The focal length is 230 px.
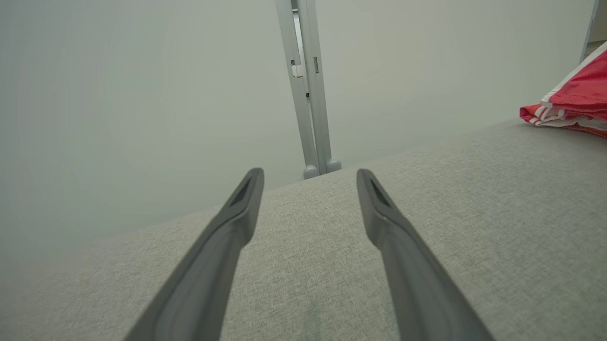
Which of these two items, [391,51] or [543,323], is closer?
[543,323]

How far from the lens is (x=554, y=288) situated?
127 mm

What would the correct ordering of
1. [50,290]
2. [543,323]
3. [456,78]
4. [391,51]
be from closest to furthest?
[543,323]
[50,290]
[391,51]
[456,78]

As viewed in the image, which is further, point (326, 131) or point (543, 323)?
point (326, 131)

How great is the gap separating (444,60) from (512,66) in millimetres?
285

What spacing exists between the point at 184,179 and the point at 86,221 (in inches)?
9.74

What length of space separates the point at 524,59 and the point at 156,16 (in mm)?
1012

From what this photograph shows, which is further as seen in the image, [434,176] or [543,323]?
[434,176]

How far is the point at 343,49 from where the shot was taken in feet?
1.740

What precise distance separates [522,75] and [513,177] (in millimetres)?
761

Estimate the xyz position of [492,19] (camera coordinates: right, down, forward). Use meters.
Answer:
(0.519, -0.401, 0.606)

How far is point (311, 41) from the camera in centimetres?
50.7

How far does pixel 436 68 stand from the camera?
0.619 metres

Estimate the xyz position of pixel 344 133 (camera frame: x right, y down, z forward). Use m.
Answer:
(0.109, -0.082, 0.618)

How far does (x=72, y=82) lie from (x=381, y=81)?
26.06 inches

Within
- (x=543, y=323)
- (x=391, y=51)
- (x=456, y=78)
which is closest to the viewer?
(x=543, y=323)

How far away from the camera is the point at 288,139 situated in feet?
1.903

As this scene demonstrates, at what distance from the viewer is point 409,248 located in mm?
72

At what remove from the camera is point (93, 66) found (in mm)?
417

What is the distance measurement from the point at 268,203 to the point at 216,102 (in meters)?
0.332

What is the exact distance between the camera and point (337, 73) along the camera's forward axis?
55.0 centimetres

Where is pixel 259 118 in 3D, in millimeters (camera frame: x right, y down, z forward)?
(-102, -109, 541)

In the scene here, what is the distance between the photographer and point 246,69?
1.621ft
